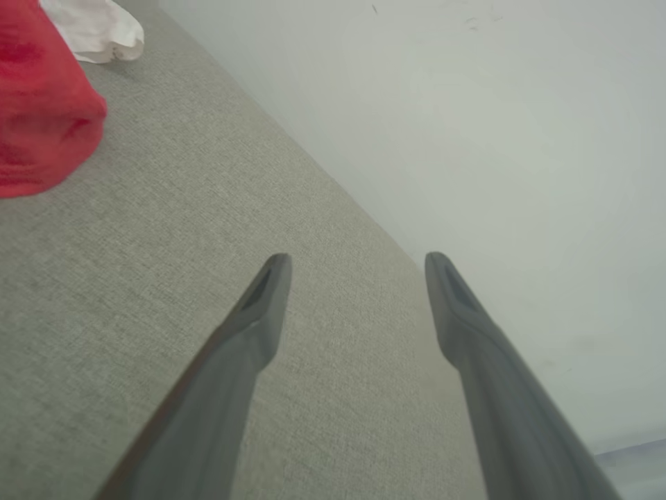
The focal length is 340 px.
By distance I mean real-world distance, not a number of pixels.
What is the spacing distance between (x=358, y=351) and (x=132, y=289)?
0.568 ft

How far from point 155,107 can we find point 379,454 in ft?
1.036

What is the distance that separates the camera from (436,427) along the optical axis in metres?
0.309

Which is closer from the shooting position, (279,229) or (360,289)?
(279,229)

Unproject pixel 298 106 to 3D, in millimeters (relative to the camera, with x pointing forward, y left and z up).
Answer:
(574, 58, 243)

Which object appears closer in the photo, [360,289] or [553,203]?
[360,289]

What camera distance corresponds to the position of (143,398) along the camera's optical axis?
0.172 m

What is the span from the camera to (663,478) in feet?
2.575

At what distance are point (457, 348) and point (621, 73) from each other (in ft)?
2.037

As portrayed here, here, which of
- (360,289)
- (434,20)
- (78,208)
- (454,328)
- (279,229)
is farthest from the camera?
(434,20)

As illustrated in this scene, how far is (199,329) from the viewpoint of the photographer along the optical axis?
0.206 m

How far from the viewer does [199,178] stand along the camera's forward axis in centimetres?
26.6

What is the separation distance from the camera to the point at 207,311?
215 mm

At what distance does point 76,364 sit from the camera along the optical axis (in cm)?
16.1

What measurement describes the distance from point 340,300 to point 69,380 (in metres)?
0.194

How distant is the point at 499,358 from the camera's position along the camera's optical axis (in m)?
0.066

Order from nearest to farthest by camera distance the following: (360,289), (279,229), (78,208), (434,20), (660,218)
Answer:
(78,208) → (279,229) → (360,289) → (434,20) → (660,218)

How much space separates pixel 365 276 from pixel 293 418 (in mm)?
172

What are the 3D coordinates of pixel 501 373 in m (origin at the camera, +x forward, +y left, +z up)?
(0.063, -0.033, -0.024)

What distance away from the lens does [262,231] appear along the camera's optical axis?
28.4 cm

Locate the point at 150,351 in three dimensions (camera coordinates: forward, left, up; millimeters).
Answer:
(183, 93, -52)

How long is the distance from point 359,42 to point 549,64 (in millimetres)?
289

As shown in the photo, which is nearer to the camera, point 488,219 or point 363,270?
point 363,270
